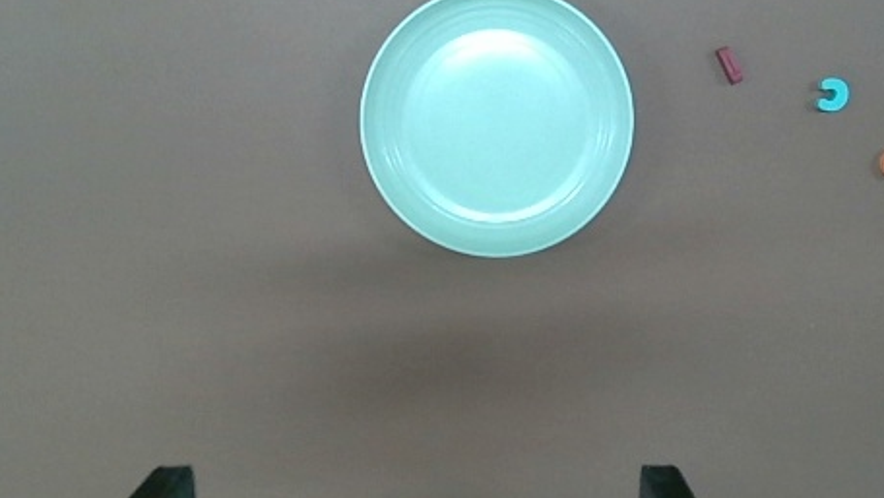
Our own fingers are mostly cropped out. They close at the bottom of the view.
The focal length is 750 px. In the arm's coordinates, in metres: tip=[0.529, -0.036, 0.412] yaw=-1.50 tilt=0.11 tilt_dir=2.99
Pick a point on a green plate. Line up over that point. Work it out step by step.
Green plate: at (497, 103)
Spot straight below the gripper: (466, 176)
Gap right in the picture ≈ 0.024 m
Gap up in the picture ≈ 0.054 m
Picture right, in the arm's axes = (cos(yaw), sin(yaw)) = (cos(-1.50), sin(-1.50)) = (0.071, -0.997)
Picture up, in the arm's axes = (-sin(yaw), cos(yaw)) = (0.997, 0.071)
Move = gap right * picture right + gap up * picture up = 0.024 * (0.071, -0.997) + 0.054 * (0.997, 0.071) = (0.056, -0.020) m
New position = tip + move = (0.529, -0.036) + (0.056, -0.020) = (0.585, -0.056) m
Distance to move = sqrt(0.056^2 + (-0.020)^2) = 0.059 m
Lined up already (within 0.02 m)? 0.059 >= 0.02, so no
